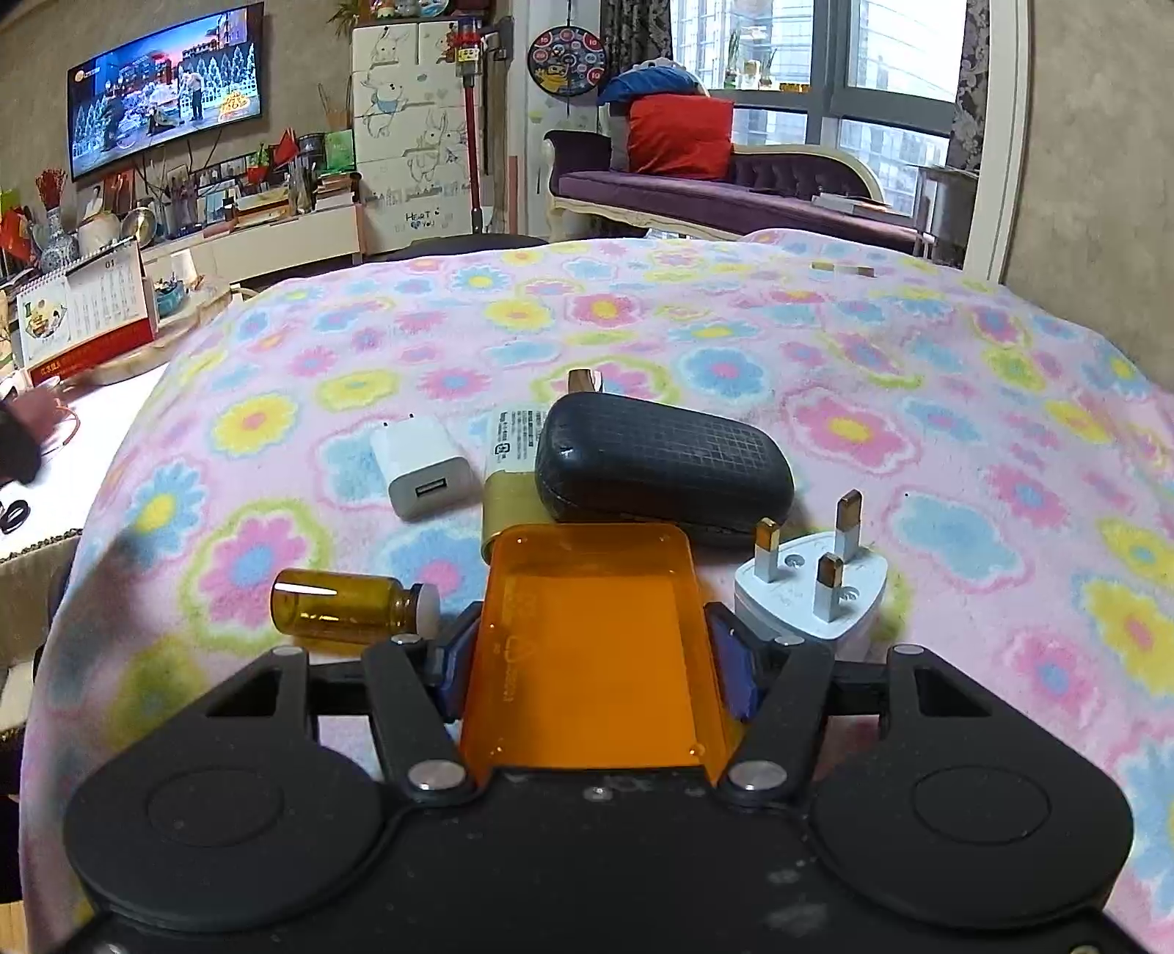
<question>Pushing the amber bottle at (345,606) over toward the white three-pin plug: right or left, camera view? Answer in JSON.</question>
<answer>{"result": "right"}</answer>
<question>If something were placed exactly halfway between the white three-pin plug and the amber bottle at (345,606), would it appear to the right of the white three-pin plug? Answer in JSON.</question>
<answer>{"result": "no"}</answer>
